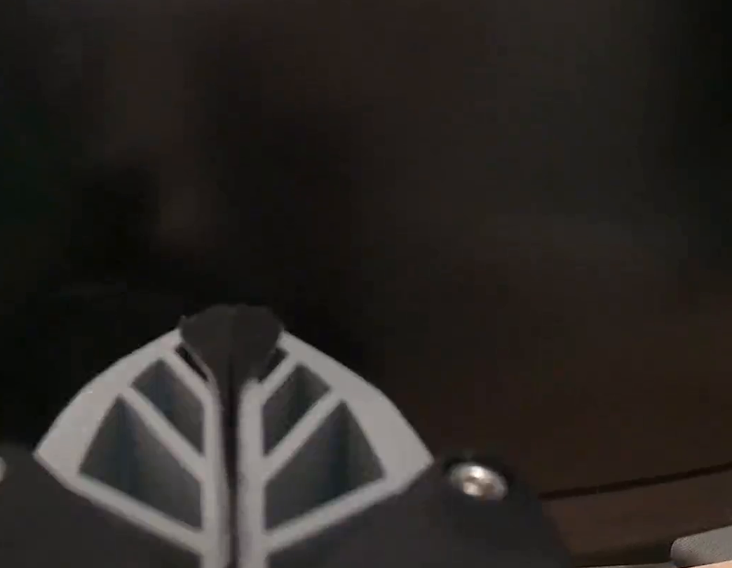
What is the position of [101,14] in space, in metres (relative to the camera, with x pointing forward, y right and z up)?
(0.124, -0.052, 0.053)

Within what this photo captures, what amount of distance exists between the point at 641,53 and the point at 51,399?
0.488 feet

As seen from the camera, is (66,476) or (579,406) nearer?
(66,476)

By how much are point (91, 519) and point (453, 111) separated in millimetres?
108

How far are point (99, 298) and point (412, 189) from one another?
0.068m

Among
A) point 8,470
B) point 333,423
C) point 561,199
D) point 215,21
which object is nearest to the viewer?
point 8,470

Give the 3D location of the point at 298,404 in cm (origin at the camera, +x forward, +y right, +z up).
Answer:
(11.0, -1.0, -1.9)

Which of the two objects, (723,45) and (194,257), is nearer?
(194,257)

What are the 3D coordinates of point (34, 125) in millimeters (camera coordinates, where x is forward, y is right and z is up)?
(122, -64, 30)

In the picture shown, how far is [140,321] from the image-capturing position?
0.133 m

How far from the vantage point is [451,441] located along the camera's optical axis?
0.151 m

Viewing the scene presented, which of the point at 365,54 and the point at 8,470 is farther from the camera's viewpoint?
the point at 365,54

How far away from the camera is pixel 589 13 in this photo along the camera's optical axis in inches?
6.03

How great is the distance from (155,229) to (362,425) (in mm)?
62

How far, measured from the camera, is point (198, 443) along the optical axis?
10.3cm

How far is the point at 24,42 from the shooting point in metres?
0.119

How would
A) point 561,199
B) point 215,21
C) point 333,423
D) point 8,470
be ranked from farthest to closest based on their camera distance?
point 561,199, point 215,21, point 333,423, point 8,470

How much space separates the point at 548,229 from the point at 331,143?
51mm

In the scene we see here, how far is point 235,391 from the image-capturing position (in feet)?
0.345

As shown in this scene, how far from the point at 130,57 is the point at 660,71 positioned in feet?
0.393

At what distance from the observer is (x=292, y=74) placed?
0.448ft

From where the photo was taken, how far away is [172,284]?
13.4 cm

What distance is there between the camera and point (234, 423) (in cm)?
10.3
